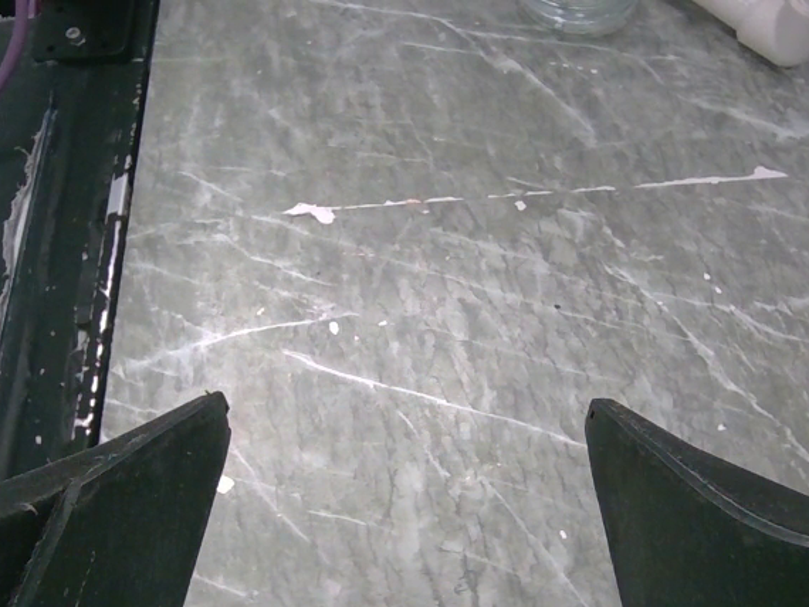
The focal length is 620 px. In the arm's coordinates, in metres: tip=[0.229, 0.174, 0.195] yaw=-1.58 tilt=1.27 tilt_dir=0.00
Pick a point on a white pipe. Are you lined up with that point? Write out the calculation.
White pipe: at (785, 41)
Going straight down, the gripper lands at: (425, 515)
Gap right in the image: about 0.243 m
Gap up in the image: about 0.306 m
Image right, in the arm's axes = (cos(yaw), sin(yaw)) = (cos(-1.58), sin(-1.58)) = (-0.009, -1.000)
Image up, in the arm's axes = (-sin(yaw), cos(yaw)) = (1.000, -0.009)
Move = gap right * image right + gap up * image up = 0.243 * (-0.009, -1.000) + 0.306 * (1.000, -0.009) = (0.304, -0.246) m
Target = tip + move = (0.229, 0.174) + (0.304, -0.246) = (0.533, -0.072) m
Length of the move = sqrt(0.304^2 + (-0.246)^2) = 0.391 m
Lined up (within 0.02 m)? 0.391 >= 0.02, so no
